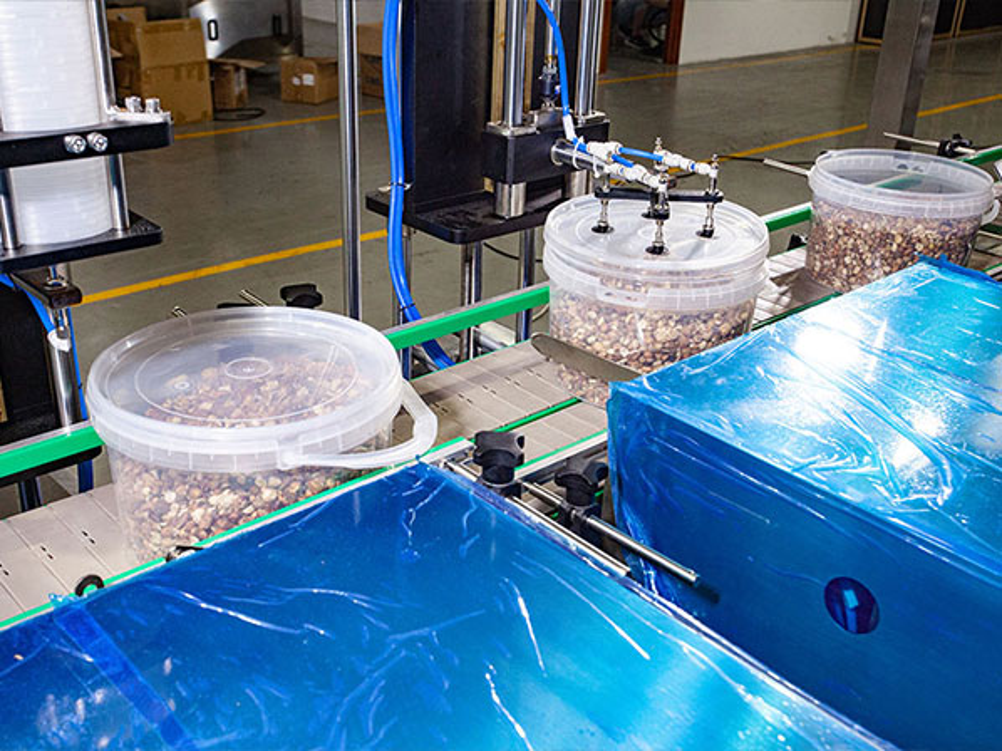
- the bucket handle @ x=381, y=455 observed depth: 1.35 metres.
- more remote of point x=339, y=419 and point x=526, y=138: Point x=526, y=138.
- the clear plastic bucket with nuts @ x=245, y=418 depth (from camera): 1.39 metres.
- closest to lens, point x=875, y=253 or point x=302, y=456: Point x=302, y=456.
